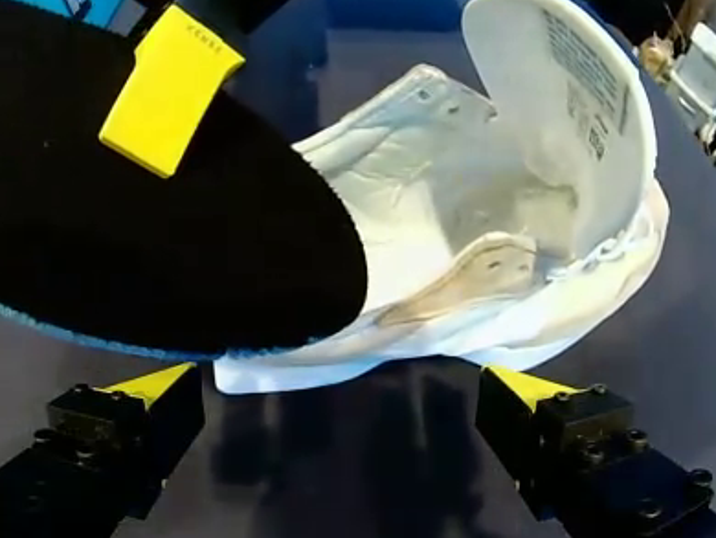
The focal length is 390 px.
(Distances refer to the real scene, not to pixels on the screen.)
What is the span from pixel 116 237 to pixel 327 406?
153mm

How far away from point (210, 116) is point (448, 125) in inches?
3.73

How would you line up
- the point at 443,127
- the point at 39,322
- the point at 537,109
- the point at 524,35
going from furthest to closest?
the point at 443,127 → the point at 537,109 → the point at 524,35 → the point at 39,322

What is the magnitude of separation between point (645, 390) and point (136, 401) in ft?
0.888

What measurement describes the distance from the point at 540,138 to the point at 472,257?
0.070m

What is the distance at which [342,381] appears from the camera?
19.7 cm

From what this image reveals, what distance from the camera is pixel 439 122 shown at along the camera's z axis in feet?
0.474

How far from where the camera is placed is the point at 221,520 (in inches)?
6.54

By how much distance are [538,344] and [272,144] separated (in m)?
0.152

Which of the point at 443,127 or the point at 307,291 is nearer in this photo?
the point at 307,291

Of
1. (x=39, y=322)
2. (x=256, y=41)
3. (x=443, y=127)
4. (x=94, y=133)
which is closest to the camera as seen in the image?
(x=39, y=322)

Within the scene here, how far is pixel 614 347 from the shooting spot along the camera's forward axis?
0.206m

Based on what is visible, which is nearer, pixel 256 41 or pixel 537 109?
pixel 537 109

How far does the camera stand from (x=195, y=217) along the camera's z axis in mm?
84

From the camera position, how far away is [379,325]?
0.395ft

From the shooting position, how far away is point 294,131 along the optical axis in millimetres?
264

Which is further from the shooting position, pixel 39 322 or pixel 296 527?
pixel 296 527

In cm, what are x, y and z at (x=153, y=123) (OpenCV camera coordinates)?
(-4.7, -3.3, 7.6)

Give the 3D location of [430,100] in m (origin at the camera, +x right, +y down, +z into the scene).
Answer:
(0.028, -0.062, 0.133)

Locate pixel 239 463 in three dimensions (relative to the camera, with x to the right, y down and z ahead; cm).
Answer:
(-6.0, 10.4, 18.0)

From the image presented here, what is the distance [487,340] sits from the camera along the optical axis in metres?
0.160

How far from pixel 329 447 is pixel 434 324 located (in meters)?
0.104

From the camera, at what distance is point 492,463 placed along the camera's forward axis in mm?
183
